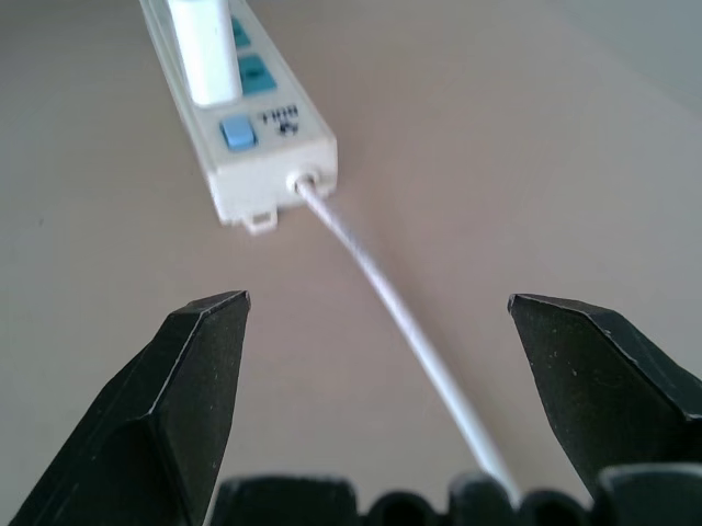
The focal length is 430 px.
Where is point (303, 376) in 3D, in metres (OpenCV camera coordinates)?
(-0.016, 0.044, 0.167)

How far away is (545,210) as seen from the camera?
23.4 centimetres

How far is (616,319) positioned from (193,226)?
17.8 cm

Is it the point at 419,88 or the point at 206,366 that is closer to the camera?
the point at 206,366

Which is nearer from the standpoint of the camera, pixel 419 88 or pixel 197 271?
pixel 197 271

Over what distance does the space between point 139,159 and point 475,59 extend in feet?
0.79

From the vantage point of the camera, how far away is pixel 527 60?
0.32m

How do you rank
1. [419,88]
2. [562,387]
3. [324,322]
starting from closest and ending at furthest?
[562,387] → [324,322] → [419,88]

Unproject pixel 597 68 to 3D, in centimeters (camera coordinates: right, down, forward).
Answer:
(19.0, -14.7, 32.3)

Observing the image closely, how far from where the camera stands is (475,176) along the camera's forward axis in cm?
24.4

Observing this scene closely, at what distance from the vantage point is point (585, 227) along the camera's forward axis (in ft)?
0.75

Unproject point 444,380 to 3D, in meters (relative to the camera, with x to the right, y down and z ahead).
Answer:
(0.038, 0.046, 0.166)

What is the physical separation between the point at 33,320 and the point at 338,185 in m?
0.15

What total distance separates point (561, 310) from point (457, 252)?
0.423 feet

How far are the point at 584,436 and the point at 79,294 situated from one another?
0.19 m

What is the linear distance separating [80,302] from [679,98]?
40.2 cm

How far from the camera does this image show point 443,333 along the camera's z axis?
18.0cm

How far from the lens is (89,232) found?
0.20m

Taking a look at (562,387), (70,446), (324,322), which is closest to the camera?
(70,446)

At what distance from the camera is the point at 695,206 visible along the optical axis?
248 millimetres

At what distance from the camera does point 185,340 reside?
0.07 meters

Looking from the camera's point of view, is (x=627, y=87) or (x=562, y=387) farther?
(x=627, y=87)

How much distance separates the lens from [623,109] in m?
0.30
